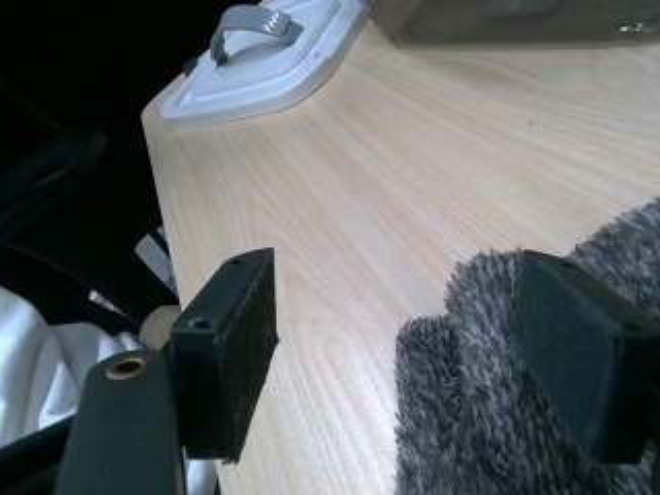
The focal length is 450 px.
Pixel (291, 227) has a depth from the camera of 25.9 cm.
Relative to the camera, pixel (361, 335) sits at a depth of 18.8 cm.
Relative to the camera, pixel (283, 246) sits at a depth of 25.3 cm.
